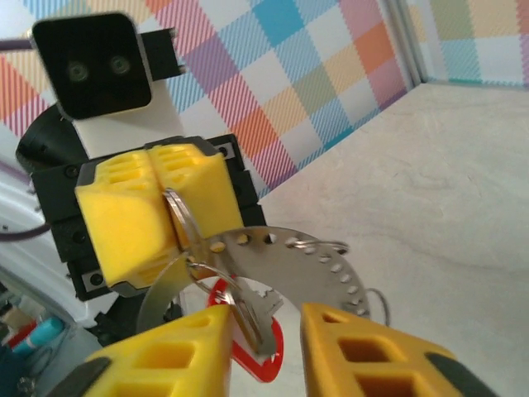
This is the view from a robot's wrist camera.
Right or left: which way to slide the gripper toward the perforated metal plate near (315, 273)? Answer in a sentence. Measured against the claw, the perforated metal plate lies right.
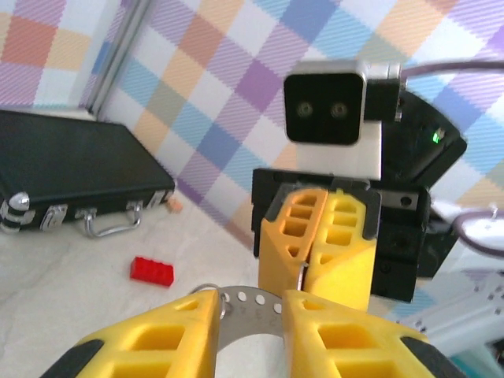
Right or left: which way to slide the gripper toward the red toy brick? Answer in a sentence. Measured against the claw, the red toy brick lies left.
